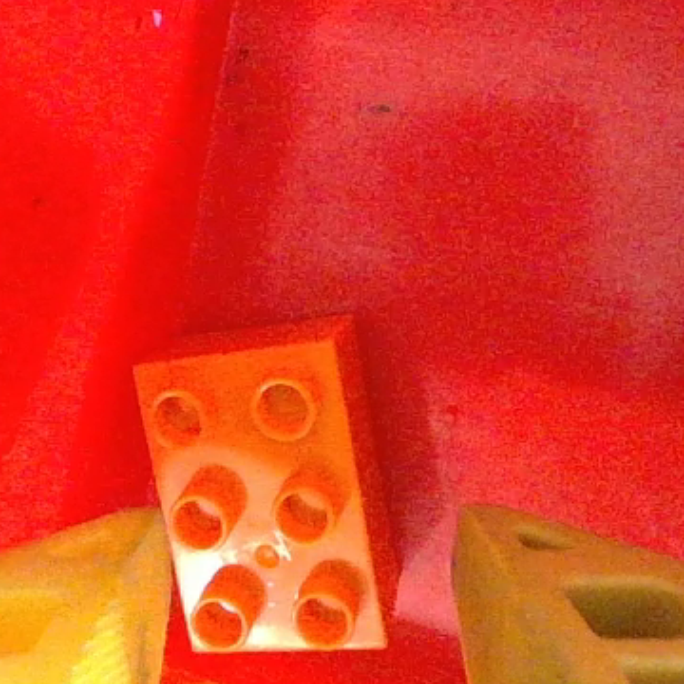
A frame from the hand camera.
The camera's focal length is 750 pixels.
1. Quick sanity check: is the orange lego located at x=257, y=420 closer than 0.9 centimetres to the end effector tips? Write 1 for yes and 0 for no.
0
